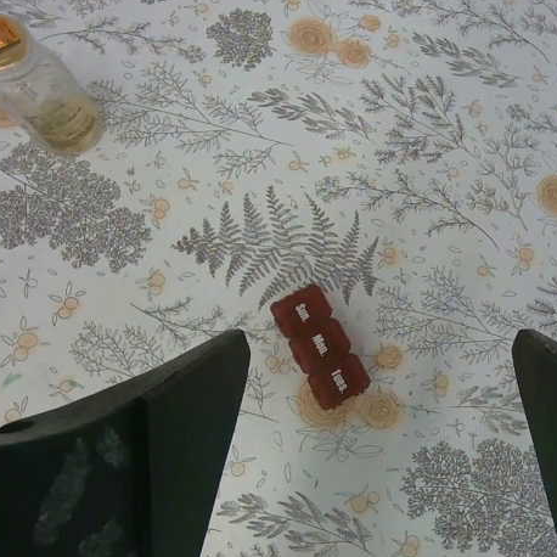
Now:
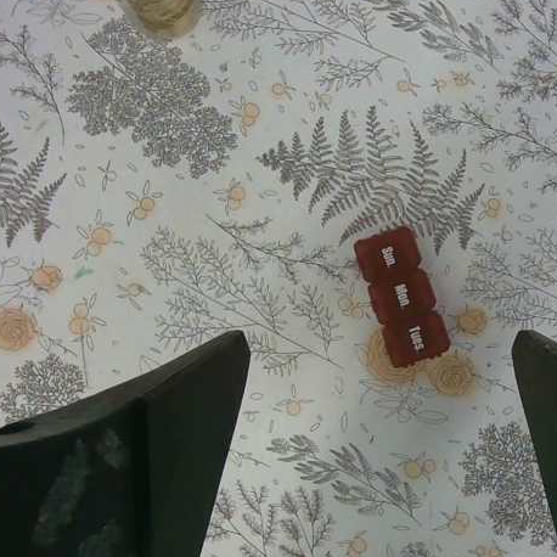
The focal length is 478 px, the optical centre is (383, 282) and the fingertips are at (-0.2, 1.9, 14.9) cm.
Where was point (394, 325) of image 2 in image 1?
[318, 373]
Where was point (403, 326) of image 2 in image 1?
[325, 372]
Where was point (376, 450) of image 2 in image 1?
[322, 493]
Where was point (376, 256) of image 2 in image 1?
[292, 314]
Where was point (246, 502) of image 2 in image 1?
out of view
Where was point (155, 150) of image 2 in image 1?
[73, 253]
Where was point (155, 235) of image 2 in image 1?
[82, 330]
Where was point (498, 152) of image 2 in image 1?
[385, 208]
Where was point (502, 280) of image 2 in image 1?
[408, 316]
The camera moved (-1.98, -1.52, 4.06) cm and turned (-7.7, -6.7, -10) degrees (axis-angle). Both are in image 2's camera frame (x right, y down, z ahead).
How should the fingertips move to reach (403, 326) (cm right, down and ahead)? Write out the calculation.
Match in image 1: (325, 372)
Lens distortion: small
With the camera's turn undone = (325, 372) rotated by (7.7, 6.7, 10) degrees = (373, 300)
Disparity in x = 373 - 403 = -30 px
Pixels from centre = 373 - 383 = -10 px
Depth = (focal length · move right - pixels from centre · move ahead) / disparity = (478 · (-1.98) - (-10) · 4.06) / (-30) = (-946.44 - (-40.6)) / (-30) = -905.84 / (-30) = 30.2 cm
Right of the camera = (x - centre x) · depth / focal length = (403 - 383) · 30.2 / 478 = 1.3 cm
Down from the camera = (y - centre y) · depth / focal length = (326 - 282) · 30.2 / 478 = 2.8 cm
Offset = (right, down, depth) - fingertips = (1.3, 2.8, 30.2) - (-0.2, 1.9, 14.9) = (1.5, 0.9, 15.3) cm
Is that point where the fingertips would close? no
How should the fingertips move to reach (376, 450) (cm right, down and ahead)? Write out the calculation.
Match in image 1: (322, 493)
Lens distortion: small
With the camera's turn undone = (322, 493) rotated by (7.7, 6.7, 10) degrees = (351, 410)
Disparity in y = 410 - 450 = -40 px
Pixels from centre = 410 - 282 = 128 px
Depth = (focal length · move down - pixels from centre · move ahead) / disparity = (478 · (-1.52) - 128 · 4.06) / (-40) = (-726.56 - 519.68) / (-40) = -1246.24 / (-40) = 31.2 cm
Right of the camera = (x - centre x) · depth / focal length = (376 - 383) · 31.2 / 478 = -0.5 cm
Down from the camera = (y - centre y) · depth / focal length = (450 - 282) · 31.2 / 478 = 11.0 cm
Offset = (right, down, depth) - fingertips = (-0.5, 11.0, 31.2) - (-0.2, 1.9, 14.9) = (-0.3, 9.1, 16.3) cm
Is that point where the fingertips would close? no
